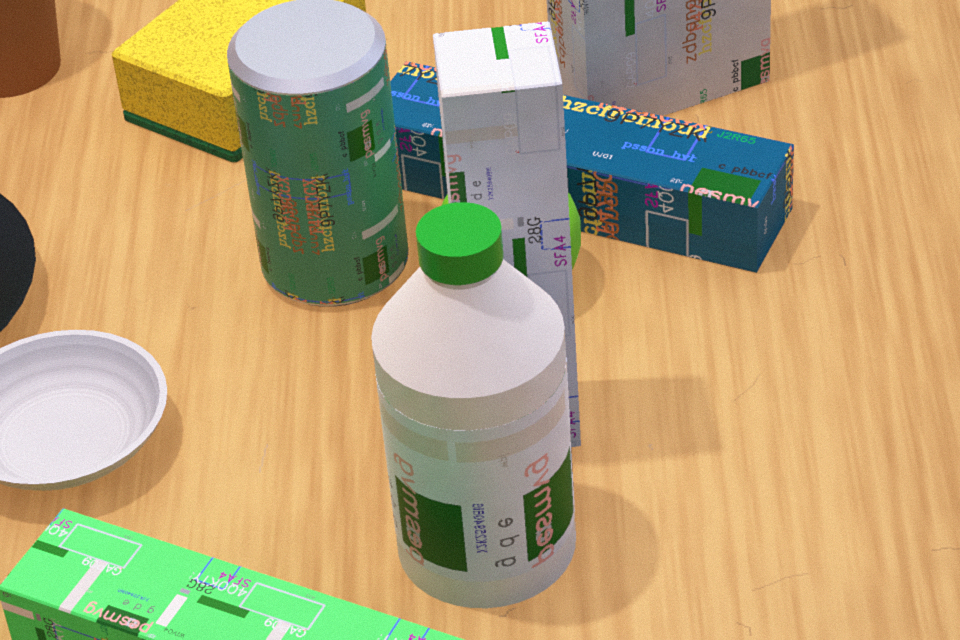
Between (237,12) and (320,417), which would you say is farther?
(237,12)

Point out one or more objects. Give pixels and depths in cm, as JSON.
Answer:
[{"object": "can", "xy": [320, 150], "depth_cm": 100.9}]

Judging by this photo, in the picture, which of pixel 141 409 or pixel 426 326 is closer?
pixel 426 326

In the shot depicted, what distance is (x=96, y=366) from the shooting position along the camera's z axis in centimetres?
103.3

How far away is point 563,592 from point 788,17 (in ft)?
1.294

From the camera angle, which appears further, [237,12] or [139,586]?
[237,12]

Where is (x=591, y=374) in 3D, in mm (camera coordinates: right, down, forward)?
(47, 23, 1027)

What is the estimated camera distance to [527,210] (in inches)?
35.86

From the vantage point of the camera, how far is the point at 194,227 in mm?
1118

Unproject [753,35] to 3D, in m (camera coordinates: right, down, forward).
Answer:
(0.129, -0.134, 1.151)

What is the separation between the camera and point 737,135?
3.547ft

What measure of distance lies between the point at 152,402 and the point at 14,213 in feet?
0.474

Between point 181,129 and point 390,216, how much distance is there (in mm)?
155

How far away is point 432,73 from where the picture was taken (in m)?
1.131

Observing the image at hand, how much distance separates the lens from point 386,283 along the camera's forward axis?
1.069 metres

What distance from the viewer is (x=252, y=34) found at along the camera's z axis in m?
1.016

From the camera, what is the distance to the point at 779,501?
37.97 inches

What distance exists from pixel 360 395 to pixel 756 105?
0.858ft
